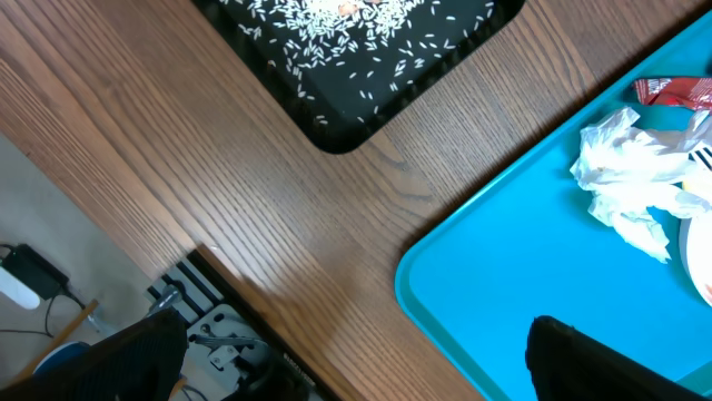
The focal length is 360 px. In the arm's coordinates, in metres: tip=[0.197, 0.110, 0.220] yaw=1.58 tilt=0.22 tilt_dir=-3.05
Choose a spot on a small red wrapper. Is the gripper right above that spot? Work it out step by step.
Small red wrapper: pixel (685, 93)
Where the gripper would land: (361, 177)
Error right in the picture: about 0.252 m
Error up in the picture: about 0.073 m
Picture right, in the arm's axes = (cos(yaw), sin(yaw)) = (cos(1.58), sin(1.58)) = (-0.009, 1.000)
Picture up, in the arm's axes = (-sin(yaw), cos(yaw)) = (-1.000, -0.009)
Move = error right * picture right + error up * picture up = 0.252 * (-0.009, 1.000) + 0.073 * (-1.000, -0.009) = (-0.075, 0.251) m
Target = tip + move = (0.197, 0.110) + (-0.075, 0.251) = (0.122, 0.361) m
Length of the move = sqrt((-0.075)^2 + 0.251^2) = 0.262 m
Lined up (within 0.02 m)? 0.262 >= 0.02, so no
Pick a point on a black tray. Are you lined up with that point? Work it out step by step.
Black tray: pixel (335, 113)
Where the gripper would land: (361, 177)
Error right in the picture: about -0.023 m
Error up in the picture: about 0.054 m
Picture right, in the arm's axes = (cos(yaw), sin(yaw)) = (cos(1.58), sin(1.58)) = (-0.009, 1.000)
Picture up, in the arm's axes = (-sin(yaw), cos(yaw)) = (-1.000, -0.009)
Move = error right * picture right + error up * picture up = -0.023 * (-0.009, 1.000) + 0.054 * (-1.000, -0.009) = (-0.054, -0.023) m
Target = tip + move = (0.197, 0.110) + (-0.054, -0.023) = (0.143, 0.087) m
Length of the move = sqrt((-0.054)^2 + (-0.023)^2) = 0.059 m
Lined up (within 0.02 m)? 0.059 >= 0.02, so no
